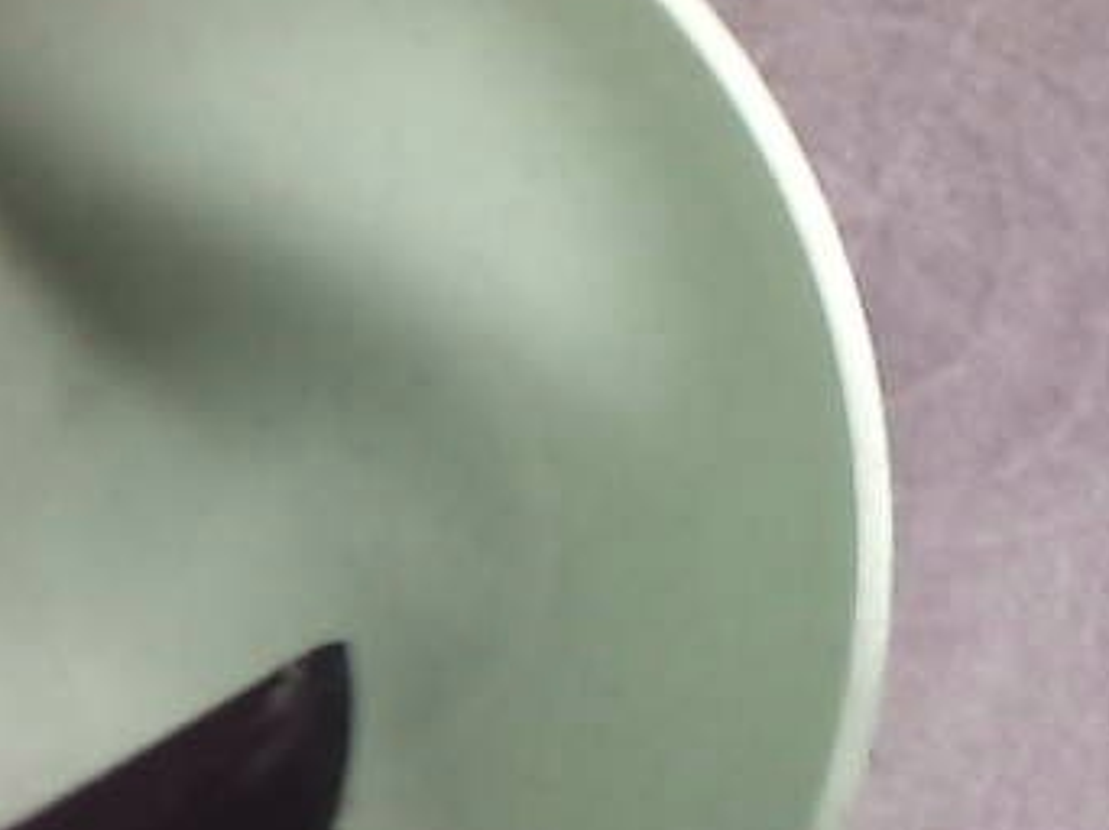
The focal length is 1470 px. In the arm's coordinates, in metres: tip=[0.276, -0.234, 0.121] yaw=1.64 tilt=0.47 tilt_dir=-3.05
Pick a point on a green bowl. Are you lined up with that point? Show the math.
Green bowl: at (251, 238)
Where the gripper would land: (743, 665)
Offset right in the image ≈ -0.068 m
Offset up in the image ≈ 0.056 m
Image right, in the arm's axes = (cos(yaw), sin(yaw)) = (cos(1.64), sin(1.64)) = (-0.069, 0.998)
Image up, in the arm's axes = (-sin(yaw), cos(yaw)) = (-0.998, -0.069)
Move = offset right × image right + offset up × image up = -0.068 × (-0.069, 0.998) + 0.056 × (-0.998, -0.069) = (-0.051, -0.072) m
New position = tip + move = (0.276, -0.234) + (-0.051, -0.072) = (0.225, -0.306) m
Length of the move = √((-0.051)² + (-0.072)²) = 0.088 m
Lined up (within 0.02 m)? 0.088 ≥ 0.02, so no
